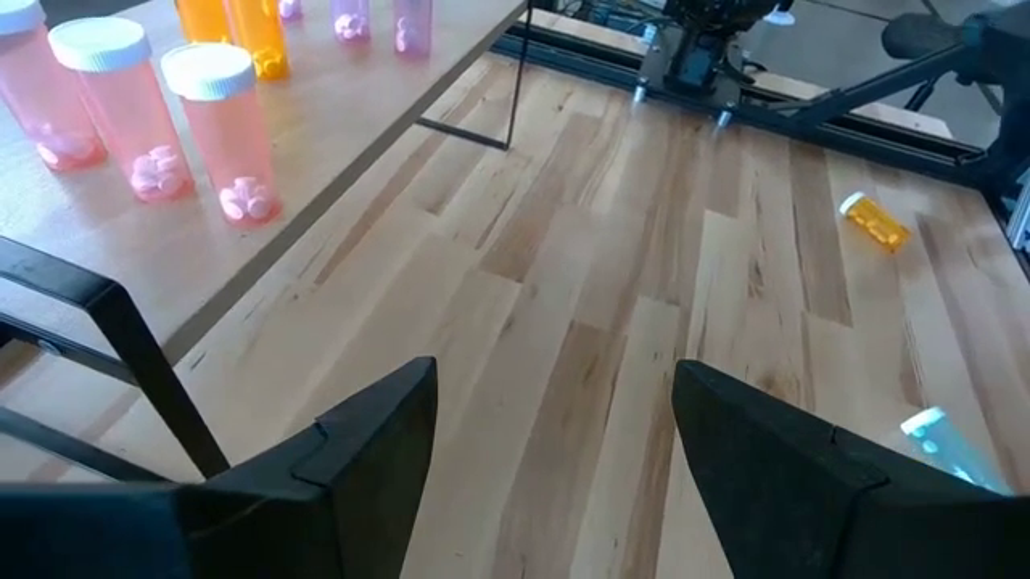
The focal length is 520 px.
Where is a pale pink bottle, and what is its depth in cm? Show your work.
Location: (102, 47)
Endpoints: (93, 121), (161, 95)
Apparent size = √((161 - 93)² + (121 - 95)²) = 73 px
Actual size ≈ 2.4 cm
Distance from the camera = focal length × actual size / apparent size = 520 × 2.4 / 73 = 17.1 cm
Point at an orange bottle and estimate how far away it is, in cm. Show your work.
Location: (860, 209)
Endpoints: (847, 200), (903, 242)
Apparent size = √((903 - 847)² + (242 - 200)²) = 70 px
Actual size ≈ 6.5 cm
Distance from the camera = focal length × actual size / apparent size = 520 × 6.5 / 70 = 48.3 cm
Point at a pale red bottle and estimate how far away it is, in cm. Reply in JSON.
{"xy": [41, 98], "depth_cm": 19.2}
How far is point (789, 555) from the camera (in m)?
0.072
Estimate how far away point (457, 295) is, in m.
0.389
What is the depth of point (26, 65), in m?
0.183
